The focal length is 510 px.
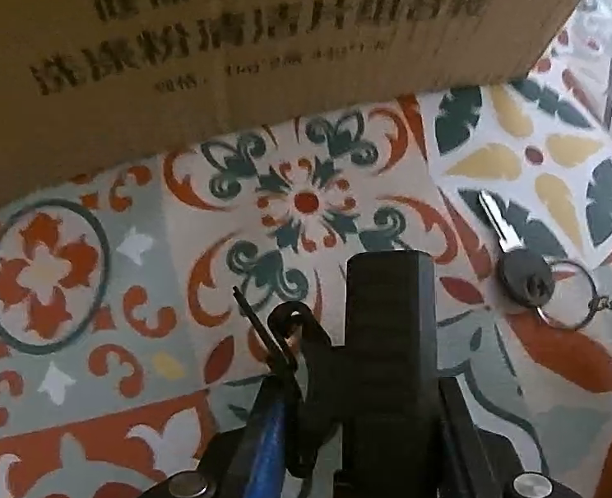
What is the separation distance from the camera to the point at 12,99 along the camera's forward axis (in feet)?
0.391

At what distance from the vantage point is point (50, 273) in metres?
0.154

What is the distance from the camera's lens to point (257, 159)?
0.174 m

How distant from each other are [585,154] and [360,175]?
0.098 metres

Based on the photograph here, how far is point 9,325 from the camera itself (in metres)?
0.146

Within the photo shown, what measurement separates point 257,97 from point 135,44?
0.165ft

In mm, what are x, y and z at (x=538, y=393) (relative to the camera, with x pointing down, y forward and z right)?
(46, 146, 74)

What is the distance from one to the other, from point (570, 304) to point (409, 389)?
92 mm

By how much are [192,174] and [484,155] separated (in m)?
0.107

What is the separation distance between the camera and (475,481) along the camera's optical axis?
7.5cm

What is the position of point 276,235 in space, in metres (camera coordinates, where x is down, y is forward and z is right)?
(-0.004, 0.163, -0.009)

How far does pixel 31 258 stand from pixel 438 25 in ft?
0.510

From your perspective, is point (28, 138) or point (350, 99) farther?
point (350, 99)

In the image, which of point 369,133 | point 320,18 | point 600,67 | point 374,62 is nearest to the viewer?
point 320,18

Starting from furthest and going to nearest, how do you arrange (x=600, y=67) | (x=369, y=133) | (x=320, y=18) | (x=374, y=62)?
(x=600, y=67) → (x=369, y=133) → (x=374, y=62) → (x=320, y=18)

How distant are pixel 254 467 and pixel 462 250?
0.109 meters

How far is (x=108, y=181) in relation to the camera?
0.551ft

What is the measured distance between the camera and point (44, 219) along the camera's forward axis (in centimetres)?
16.1

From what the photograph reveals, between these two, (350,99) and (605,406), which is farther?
(350,99)

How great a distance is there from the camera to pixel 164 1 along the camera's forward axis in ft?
0.361

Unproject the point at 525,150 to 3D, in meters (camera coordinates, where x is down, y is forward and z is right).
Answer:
(-0.040, 0.183, 0.085)

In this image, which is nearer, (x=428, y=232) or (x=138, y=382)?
(x=138, y=382)

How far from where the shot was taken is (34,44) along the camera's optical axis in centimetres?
10.6
